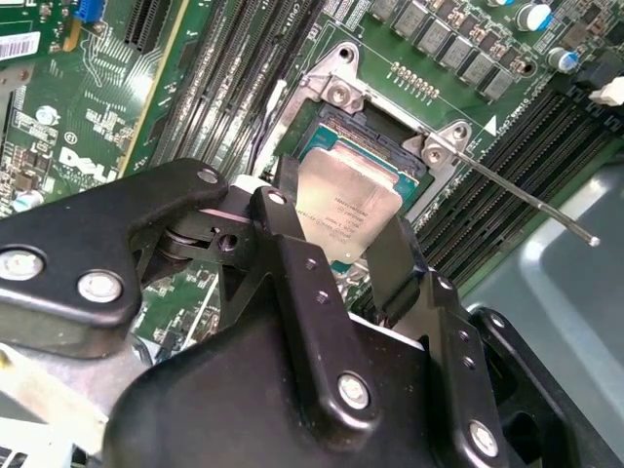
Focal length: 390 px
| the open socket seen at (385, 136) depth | 159 millimeters |
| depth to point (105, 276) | 63 millimeters |
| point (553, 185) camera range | 165 millimeters |
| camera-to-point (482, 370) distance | 85 millimeters |
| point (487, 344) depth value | 108 millimeters |
